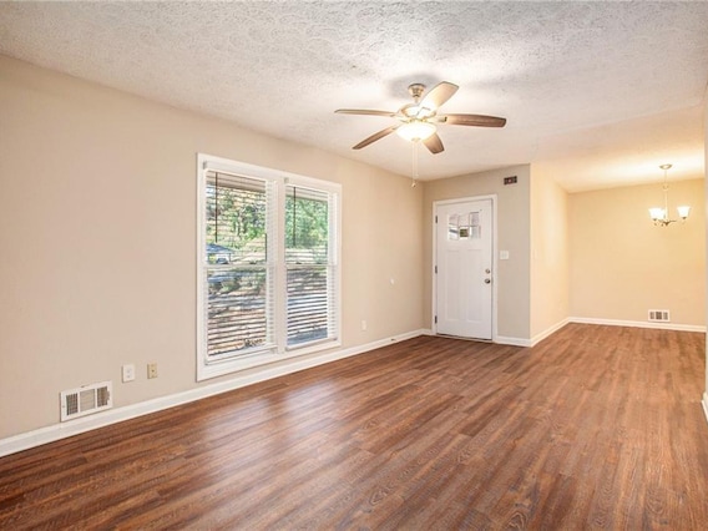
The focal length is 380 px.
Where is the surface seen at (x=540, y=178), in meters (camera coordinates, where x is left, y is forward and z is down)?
(-2.81, 5.57, -1.30)

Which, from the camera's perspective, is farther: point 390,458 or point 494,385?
point 494,385

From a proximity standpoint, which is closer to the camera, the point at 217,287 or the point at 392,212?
the point at 217,287

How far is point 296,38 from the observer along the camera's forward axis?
2.29 metres

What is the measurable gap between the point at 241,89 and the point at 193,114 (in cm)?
71

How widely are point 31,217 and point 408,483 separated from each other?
2.91 meters

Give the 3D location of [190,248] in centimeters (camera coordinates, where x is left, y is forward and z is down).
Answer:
(144, 339, -15)

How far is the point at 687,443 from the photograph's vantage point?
2.41 meters

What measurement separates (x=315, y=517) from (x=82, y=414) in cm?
203

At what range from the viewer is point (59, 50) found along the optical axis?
2.47m

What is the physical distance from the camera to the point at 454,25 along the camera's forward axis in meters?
2.12

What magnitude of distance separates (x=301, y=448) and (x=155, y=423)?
123cm

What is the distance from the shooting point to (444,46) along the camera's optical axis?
2.32 metres

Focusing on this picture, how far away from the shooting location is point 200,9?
80.8 inches

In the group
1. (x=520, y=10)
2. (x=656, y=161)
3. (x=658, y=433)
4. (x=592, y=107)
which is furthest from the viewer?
(x=656, y=161)

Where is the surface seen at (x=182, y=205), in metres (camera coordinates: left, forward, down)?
(1.48, 3.34, -0.52)

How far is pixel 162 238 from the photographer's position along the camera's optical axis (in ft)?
10.5

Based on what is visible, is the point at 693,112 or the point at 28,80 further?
the point at 693,112

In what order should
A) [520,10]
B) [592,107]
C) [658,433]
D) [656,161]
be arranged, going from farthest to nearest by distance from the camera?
[656,161], [592,107], [658,433], [520,10]

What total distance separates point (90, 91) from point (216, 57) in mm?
1081

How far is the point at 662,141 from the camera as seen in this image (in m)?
4.08

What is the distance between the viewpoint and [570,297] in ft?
24.2

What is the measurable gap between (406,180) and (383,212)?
0.86 metres
